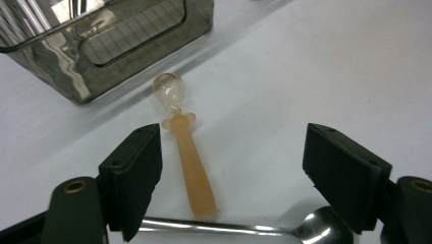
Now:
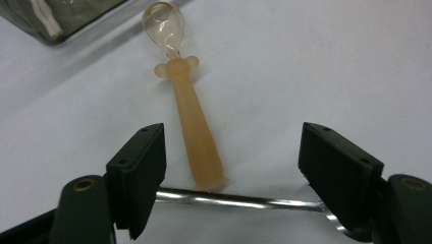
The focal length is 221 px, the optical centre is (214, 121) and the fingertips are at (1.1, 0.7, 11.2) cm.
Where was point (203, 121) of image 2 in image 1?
[199, 162]
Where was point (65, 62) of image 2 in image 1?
[90, 117]
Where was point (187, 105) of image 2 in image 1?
[187, 150]
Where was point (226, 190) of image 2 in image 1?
[219, 220]
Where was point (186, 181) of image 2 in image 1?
[186, 213]
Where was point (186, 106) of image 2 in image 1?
[186, 150]
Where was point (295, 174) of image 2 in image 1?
[276, 206]
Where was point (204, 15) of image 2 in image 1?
[199, 81]
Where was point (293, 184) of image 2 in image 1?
[275, 214]
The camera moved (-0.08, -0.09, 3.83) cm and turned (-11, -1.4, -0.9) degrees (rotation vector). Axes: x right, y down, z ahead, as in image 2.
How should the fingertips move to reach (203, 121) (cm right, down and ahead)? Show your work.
Match in image 1: (199, 162)
Lens distortion: small
Corrected for the turn = (199, 162) rotated by (11, 1.4, 0.9) degrees = (204, 119)
Disparity in y = 119 - 121 = -2 px, too small to triangulate
Depth: about 13.0 cm
Right of the camera = (x - centre x) * depth / focal length = (203 - 214) * 13.0 / 221 = -0.6 cm
Down from the camera = (y - centre y) * depth / focal length = (121 - 121) * 13.0 / 221 = 0.0 cm
From the fingertips = (right, down, depth) - fingertips = (-0.6, 0.0, 13.0) - (1.1, 0.7, 11.2) = (-1.7, -0.7, 1.8) cm
Between the fingers? no
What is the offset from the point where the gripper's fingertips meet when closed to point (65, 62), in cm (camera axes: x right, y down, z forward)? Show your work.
Match in image 1: (90, 117)
Lens distortion: small
Corrected for the turn = (90, 117) rotated by (11, 1.4, 0.9) degrees = (95, 72)
Disparity in x = 95 - 65 = 30 px
Pixels from centre = 95 - 214 = -119 px
Depth = (focal length * move right - pixels from centre * move ahead) / disparity = (221 * (-0.08) - (-119) * 3.83) / 30 = (-17.68 - (-455.77)) / 30 = 438.09 / 30 = 14.6 cm
Right of the camera: about -10.0 cm
Down from the camera: about -4.0 cm
From the fingertips = (right, down, depth) - fingertips = (-10.0, -4.0, 14.6) - (1.1, 0.7, 11.2) = (-11.1, -4.7, 3.4) cm
Between the fingers? no
